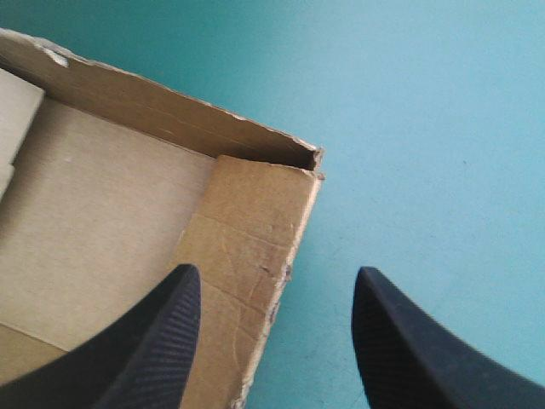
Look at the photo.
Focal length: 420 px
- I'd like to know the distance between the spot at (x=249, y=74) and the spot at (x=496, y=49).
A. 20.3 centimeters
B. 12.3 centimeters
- A
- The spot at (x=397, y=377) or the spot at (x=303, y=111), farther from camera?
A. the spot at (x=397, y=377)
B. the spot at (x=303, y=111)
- B
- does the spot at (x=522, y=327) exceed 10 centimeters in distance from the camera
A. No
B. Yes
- B
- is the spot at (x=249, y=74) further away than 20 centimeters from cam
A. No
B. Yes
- B
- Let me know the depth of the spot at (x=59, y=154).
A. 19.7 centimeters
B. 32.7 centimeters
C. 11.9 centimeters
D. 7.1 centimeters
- B
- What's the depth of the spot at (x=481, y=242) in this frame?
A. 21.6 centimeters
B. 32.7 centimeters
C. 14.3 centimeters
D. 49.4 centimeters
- B
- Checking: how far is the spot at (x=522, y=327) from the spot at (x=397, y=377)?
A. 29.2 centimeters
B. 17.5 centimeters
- A
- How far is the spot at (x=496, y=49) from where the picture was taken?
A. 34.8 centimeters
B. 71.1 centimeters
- A
